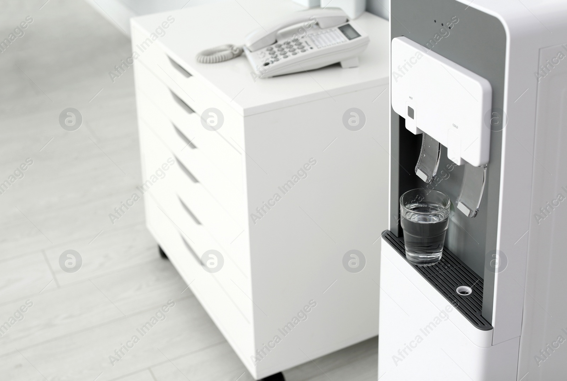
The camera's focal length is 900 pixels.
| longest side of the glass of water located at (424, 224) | 0.1 meters |
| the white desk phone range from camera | 1.5 meters |
